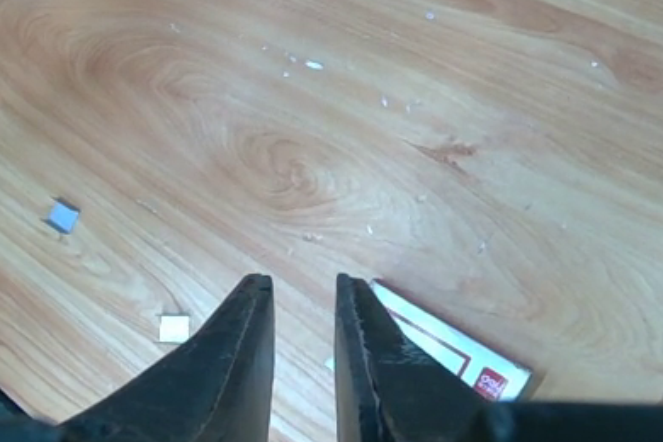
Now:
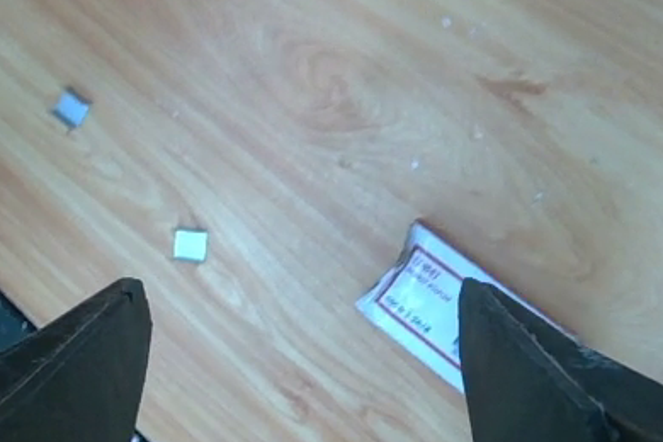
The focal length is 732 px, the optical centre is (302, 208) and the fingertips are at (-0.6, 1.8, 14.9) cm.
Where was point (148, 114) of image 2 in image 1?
[131, 213]
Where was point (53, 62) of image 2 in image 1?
[45, 176]
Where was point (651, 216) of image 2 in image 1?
[586, 252]
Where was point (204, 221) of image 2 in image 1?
[186, 305]
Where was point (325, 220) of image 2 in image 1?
[295, 290]
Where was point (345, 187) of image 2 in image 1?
[310, 259]
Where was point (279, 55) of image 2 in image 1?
[242, 147]
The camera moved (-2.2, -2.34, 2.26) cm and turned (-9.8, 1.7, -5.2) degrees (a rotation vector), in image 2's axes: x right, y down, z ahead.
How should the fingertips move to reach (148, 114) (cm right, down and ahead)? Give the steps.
Same point in image 1: (131, 213)
Lens distortion: small
With the camera's turn undone = (131, 213) rotated by (9.8, -1.7, 5.2) degrees = (111, 69)
Disparity in y = 69 - 114 = -45 px
Pixels from centre = 69 - 208 = -139 px
Depth = (focal length * move down - pixels from centre * move ahead) / disparity = (732 * (-2.34) - (-139) * 2.26) / (-45) = (-1712.88 - (-314.14)) / (-45) = -1398.74 / (-45) = 31.1 cm
Right of the camera = (x - centre x) * depth / focal length = (148 - 302) * 31.1 / 732 = -6.5 cm
Down from the camera = (y - centre y) * depth / focal length = (114 - 208) * 31.1 / 732 = -4.0 cm
From the fingertips = (right, down, depth) - fingertips = (-6.5, -4.0, 31.1) - (-0.6, 1.8, 14.9) = (-5.9, -5.8, 16.2) cm
Would the fingertips close on that exact spot? no
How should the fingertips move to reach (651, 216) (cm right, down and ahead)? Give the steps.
Same point in image 1: (586, 252)
Lens distortion: small
With the camera's turn undone = (586, 252) rotated by (9.8, -1.7, 5.2) degrees = (562, 151)
Disparity in x = 562 - 651 = -89 px
Pixels from centre = 562 - 302 = 260 px
Depth = (focal length * move right - pixels from centre * move ahead) / disparity = (732 * (-2.2) - 260 * 2.26) / (-89) = (-1610.4 - 587.6) / (-89) = -2198 / (-89) = 24.7 cm
Right of the camera = (x - centre x) * depth / focal length = (651 - 302) * 24.7 / 732 = 11.8 cm
Down from the camera = (y - centre y) * depth / focal length = (216 - 208) * 24.7 / 732 = 0.3 cm
From the fingertips = (right, down, depth) - fingertips = (11.8, 0.3, 24.7) - (-0.6, 1.8, 14.9) = (12.4, -1.5, 9.8) cm
Would the fingertips close on that exact spot? no
